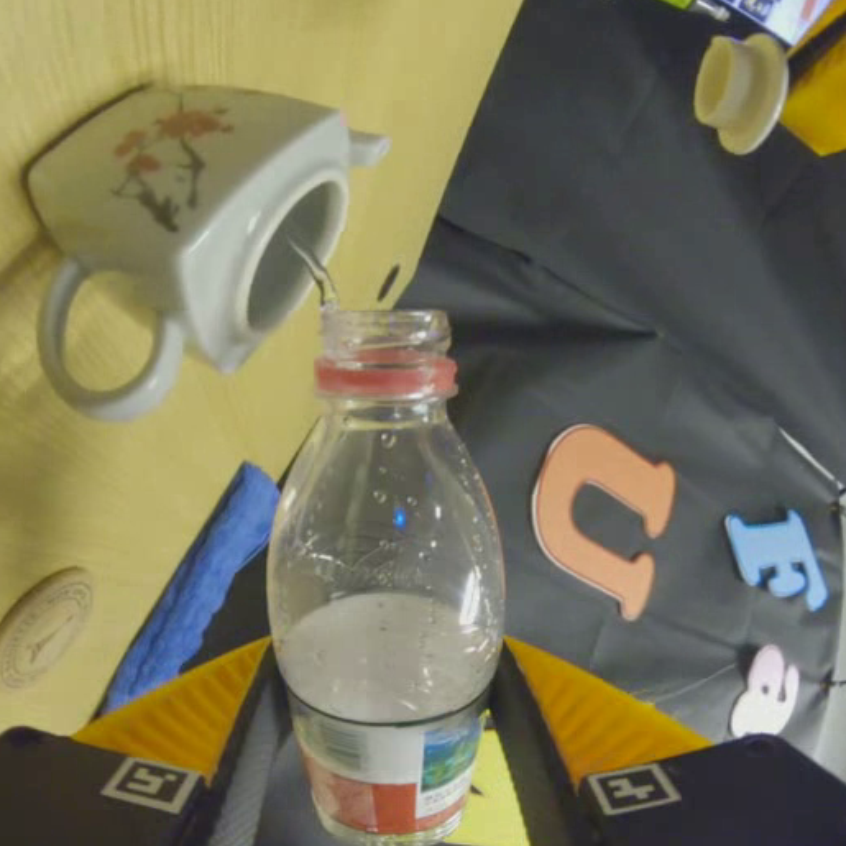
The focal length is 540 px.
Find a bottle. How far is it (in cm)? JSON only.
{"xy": [381, 544], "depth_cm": 11.0}
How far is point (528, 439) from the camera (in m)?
0.809
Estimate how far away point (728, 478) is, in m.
0.947
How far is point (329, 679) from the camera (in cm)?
11.3
